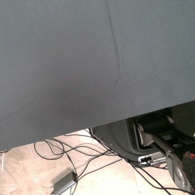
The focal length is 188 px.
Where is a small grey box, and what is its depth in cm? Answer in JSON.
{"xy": [64, 183], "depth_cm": 162.2}
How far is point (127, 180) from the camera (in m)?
1.690
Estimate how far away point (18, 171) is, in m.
1.649
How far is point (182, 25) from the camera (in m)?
0.260
